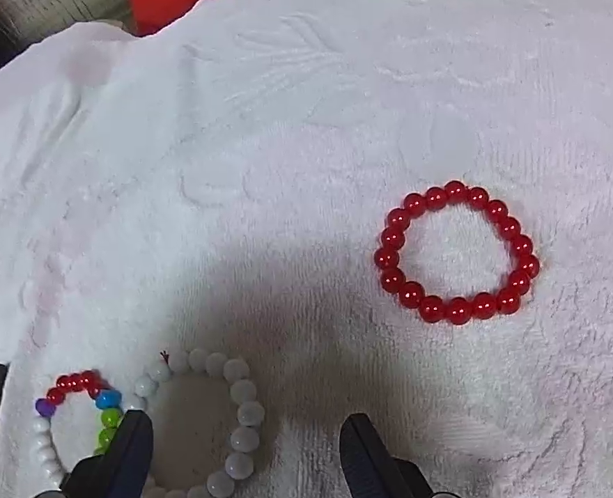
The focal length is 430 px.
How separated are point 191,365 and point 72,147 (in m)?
0.300

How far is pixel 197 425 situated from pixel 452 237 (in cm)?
12.4

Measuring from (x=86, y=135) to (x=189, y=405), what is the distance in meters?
0.317

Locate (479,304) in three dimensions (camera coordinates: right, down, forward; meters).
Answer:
(0.060, 0.017, 0.139)

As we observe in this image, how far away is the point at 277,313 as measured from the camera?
0.168 meters

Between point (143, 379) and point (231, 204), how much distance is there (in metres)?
0.095

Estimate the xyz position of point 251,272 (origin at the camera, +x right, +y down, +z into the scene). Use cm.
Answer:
(-2.4, 1.0, 18.4)

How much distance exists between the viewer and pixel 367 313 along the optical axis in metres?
0.156

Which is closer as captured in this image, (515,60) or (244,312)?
(244,312)

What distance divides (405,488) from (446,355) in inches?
2.60

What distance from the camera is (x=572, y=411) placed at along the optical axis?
0.113 metres

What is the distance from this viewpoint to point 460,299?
0.466 feet

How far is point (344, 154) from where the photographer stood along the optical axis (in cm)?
20.8

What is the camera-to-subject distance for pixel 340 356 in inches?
5.86

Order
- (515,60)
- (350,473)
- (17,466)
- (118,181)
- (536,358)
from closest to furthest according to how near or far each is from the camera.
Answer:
(350,473), (536,358), (17,466), (515,60), (118,181)

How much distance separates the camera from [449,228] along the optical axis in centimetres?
16.8

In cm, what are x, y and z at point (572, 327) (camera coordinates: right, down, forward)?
(9.6, 2.4, 13.0)

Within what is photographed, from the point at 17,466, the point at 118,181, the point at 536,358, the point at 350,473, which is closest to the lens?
the point at 350,473

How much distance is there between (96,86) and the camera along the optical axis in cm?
45.5

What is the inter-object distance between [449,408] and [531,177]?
109 mm

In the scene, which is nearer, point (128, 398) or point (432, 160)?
point (128, 398)

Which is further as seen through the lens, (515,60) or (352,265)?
(515,60)

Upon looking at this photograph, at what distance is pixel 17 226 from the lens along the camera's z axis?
30.8cm
